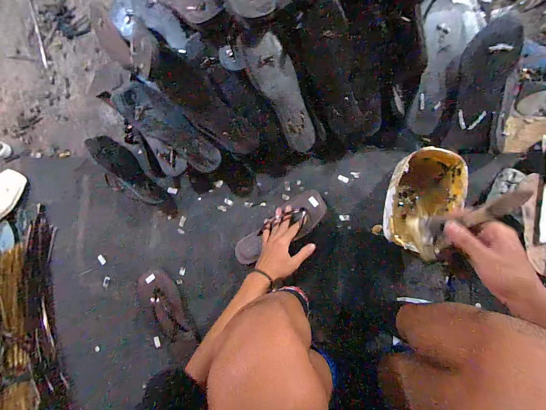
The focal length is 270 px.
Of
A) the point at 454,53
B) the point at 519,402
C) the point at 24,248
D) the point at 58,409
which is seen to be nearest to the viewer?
the point at 519,402

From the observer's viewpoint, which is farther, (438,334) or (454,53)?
(454,53)

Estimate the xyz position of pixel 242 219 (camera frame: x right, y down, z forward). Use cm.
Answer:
(-7.3, 3.7, 65.1)

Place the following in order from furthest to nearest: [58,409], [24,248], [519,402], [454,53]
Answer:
[24,248] → [58,409] → [454,53] → [519,402]

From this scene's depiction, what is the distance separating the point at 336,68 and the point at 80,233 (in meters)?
0.732

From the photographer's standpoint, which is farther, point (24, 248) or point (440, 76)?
point (24, 248)

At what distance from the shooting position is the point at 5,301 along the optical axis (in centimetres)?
71.1

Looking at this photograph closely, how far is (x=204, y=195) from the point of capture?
2.179ft

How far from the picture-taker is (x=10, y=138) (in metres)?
0.771

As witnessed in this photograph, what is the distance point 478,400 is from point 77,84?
108.2cm

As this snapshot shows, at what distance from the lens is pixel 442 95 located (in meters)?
0.554

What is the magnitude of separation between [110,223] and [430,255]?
0.722 m

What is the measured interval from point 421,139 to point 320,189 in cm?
24.5

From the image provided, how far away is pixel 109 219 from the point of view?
70.1cm

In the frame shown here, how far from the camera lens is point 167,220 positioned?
67.6cm

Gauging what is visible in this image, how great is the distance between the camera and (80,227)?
2.308 ft

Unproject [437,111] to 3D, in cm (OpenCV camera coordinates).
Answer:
(35.0, -19.8, 56.3)

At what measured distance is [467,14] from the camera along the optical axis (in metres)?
0.558

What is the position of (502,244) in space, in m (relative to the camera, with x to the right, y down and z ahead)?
(0.300, 0.052, 0.340)

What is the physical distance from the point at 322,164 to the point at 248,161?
0.171 meters

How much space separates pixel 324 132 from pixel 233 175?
0.769 ft

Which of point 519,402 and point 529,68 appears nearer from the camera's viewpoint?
point 519,402

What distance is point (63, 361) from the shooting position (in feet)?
2.195
